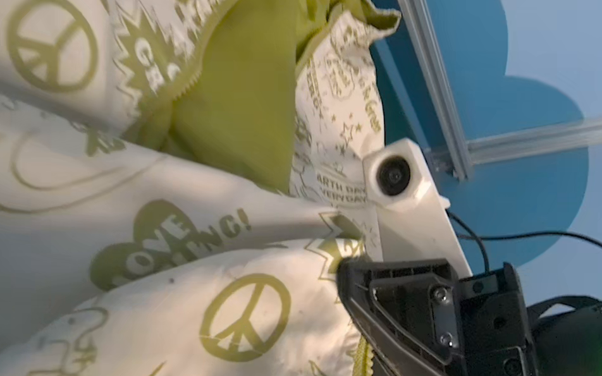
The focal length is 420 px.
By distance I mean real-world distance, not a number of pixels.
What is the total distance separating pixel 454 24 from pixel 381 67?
121mm

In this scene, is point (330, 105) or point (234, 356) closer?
point (234, 356)

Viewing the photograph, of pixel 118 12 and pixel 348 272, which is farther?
pixel 118 12

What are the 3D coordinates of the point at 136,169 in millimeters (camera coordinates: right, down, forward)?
(-57, -4, 164)

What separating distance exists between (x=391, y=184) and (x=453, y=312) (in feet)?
0.26

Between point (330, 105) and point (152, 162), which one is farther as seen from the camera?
point (330, 105)

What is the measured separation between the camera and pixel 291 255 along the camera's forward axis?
16.2 cm

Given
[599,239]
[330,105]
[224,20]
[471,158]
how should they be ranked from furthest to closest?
[471,158] > [599,239] > [330,105] > [224,20]

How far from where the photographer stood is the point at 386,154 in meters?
0.23

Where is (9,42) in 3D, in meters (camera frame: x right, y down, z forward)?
(-0.092, -0.042, 0.165)

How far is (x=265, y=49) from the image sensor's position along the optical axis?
0.30m

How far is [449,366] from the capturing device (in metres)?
0.17

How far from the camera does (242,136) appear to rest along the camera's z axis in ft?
0.83

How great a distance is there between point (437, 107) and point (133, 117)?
0.61 meters

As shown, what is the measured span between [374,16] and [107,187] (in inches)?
17.70

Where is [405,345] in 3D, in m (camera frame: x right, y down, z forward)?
(0.045, 0.063, 0.169)

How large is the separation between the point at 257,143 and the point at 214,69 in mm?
49

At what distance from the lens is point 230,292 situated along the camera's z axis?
0.498 feet

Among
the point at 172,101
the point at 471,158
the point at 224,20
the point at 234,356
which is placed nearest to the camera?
the point at 234,356

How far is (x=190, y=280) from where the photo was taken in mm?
148

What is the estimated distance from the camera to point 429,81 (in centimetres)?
67.5

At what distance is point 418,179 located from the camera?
8.81 inches

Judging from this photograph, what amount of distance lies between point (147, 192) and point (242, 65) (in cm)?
14.3
